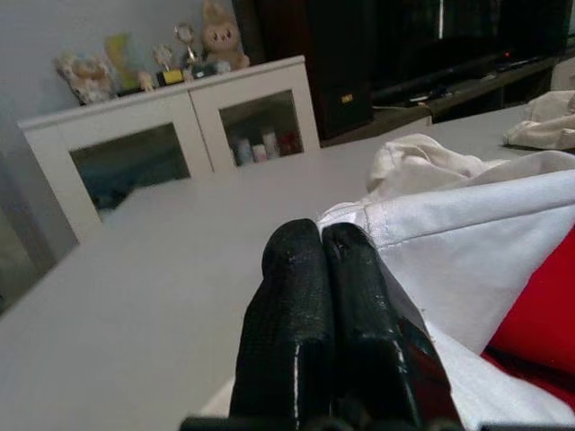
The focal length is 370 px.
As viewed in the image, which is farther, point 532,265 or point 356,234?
point 532,265

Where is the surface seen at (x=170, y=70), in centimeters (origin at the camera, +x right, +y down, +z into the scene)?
(-39.2, -47.3, 117.4)

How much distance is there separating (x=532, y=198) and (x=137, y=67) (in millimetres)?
1259

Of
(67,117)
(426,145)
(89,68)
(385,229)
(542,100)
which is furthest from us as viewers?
(89,68)

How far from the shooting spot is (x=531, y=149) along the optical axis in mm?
515

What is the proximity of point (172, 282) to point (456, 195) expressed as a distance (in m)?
0.317

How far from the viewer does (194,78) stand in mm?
1005

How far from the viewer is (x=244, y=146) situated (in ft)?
3.755

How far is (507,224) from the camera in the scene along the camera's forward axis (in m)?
0.110

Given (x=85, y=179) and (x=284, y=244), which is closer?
(x=284, y=244)

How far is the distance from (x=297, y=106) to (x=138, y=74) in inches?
20.14

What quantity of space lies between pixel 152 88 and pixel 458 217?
1.188 meters

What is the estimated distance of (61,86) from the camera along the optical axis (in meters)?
1.115

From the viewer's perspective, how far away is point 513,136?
525mm

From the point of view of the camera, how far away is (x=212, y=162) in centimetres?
101.0

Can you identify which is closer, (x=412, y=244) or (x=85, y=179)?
(x=412, y=244)

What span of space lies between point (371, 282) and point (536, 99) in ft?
2.124

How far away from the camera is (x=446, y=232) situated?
0.356ft

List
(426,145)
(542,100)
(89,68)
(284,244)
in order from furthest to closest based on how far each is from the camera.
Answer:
(89,68), (542,100), (426,145), (284,244)

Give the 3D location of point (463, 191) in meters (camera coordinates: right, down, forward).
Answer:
(0.053, -0.007, 0.111)

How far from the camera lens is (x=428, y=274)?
11.1 centimetres

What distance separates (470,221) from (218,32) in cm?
132.7

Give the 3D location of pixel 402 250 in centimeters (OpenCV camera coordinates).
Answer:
(3.3, 1.1, 10.9)
